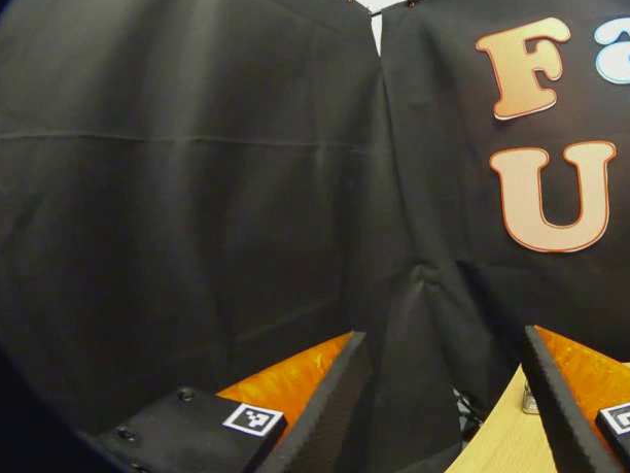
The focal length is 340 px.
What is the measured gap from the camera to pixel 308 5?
77.1 cm

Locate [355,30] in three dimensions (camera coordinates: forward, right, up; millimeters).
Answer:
(949, 81, 809)

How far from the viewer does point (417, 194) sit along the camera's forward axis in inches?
39.06

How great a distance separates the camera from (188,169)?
0.583m

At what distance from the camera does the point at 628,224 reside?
0.498m

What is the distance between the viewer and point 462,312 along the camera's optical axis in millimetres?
995

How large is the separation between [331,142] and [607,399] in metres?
0.858

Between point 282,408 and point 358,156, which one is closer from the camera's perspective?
point 282,408

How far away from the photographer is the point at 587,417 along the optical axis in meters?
0.058

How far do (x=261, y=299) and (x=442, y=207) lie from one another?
0.636 m

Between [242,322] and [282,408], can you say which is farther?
[242,322]

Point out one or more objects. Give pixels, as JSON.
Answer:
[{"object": "jar", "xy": [530, 401]}]

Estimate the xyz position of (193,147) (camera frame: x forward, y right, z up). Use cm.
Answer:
(58.6, -24.5, 17.3)

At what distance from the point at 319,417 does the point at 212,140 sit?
0.621m

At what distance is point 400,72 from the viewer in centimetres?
97.9

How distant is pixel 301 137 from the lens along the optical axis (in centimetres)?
77.2

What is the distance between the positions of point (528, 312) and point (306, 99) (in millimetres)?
922

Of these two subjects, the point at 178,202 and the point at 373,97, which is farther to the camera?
the point at 373,97
